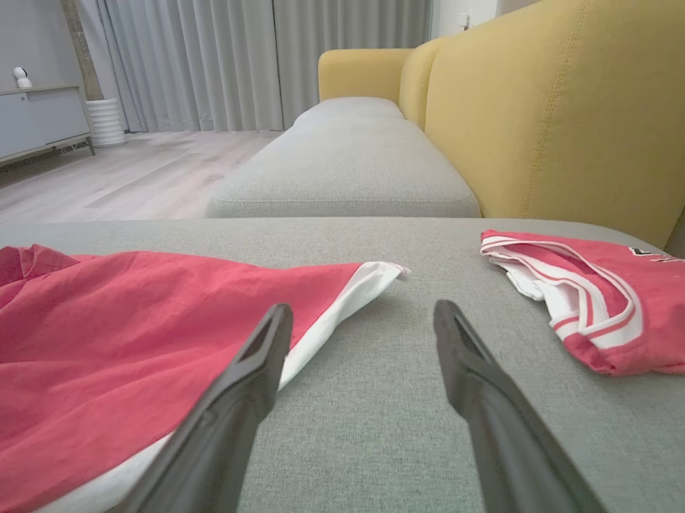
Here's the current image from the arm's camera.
1. Which one is farther, camera-wise: the spot at (x=598, y=148) or the spot at (x=653, y=452)?
a: the spot at (x=653, y=452)
b: the spot at (x=598, y=148)
b
2. Camera distance of the spot at (x=454, y=152)?
a: 0.71 m
b: 1.00 m
c: 1.41 m
d: 0.50 m
b
3. Estimate the true distance between the spot at (x=305, y=37) and the spot at (x=191, y=244).
a: 3.61 m
b: 7.69 m
c: 16.36 m
a
4. I need to know: is the spot at (x=168, y=161) nearer the camera than the spot at (x=14, y=414) is?
a: No
b: Yes
a
5. Tell me how far into the scene the spot at (x=305, y=37) sits, measured from the camera.
a: 3.39 m
b: 1.94 m
a
6. Say the depth of the spot at (x=191, y=244).
a: 0.39 m
b: 0.57 m
a
7. Distance from the spot at (x=454, y=152) to the spot at (x=168, y=161)?
a: 2.24 m
b: 1.14 m
c: 0.58 m
d: 4.39 m
a
